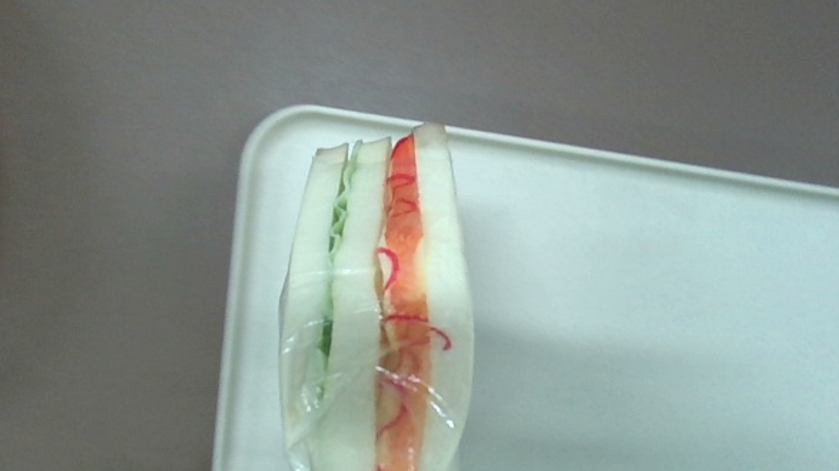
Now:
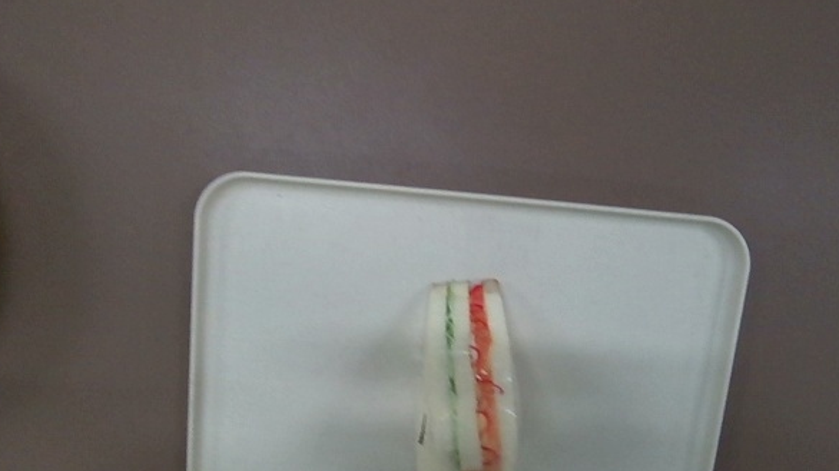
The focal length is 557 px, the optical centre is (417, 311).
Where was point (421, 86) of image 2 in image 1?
[557, 5]
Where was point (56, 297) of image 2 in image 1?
[52, 259]
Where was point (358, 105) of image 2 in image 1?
[470, 25]
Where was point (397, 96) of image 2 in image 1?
[523, 16]
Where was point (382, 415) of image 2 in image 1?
[468, 438]
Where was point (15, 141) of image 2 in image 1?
[5, 46]
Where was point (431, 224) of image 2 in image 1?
[554, 191]
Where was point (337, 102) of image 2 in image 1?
[442, 19]
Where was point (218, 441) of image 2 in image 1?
[253, 459]
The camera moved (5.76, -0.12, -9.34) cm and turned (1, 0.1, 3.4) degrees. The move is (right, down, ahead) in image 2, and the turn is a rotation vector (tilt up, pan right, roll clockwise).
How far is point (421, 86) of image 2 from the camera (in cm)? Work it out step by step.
In image 1: (557, 5)
Lens distortion: small
Without the rotation = (557, 5) rotated by (-1, -0.1, -3.4) degrees = (537, 10)
Shift in x = 537 - 421 = 116 px
Pixels from centre = 537 - 417 = 120 px
Depth = (focal length · move right - pixels from centre · move ahead) / shift = (557 · 5.76 - 120 · (-9.34)) / 116 = (3208.32 - (-1120.8)) / 116 = 4329.12 / 116 = 37.3 cm
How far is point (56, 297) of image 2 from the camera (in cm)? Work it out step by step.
In image 1: (52, 259)
Lens distortion: small
Without the rotation = (52, 259) rotated by (-1, -0.1, -3.4) degrees = (49, 290)
Shift in x = 49 - 56 = -7 px, too small to triangulate
Estimated depth ≈ 39.0 cm
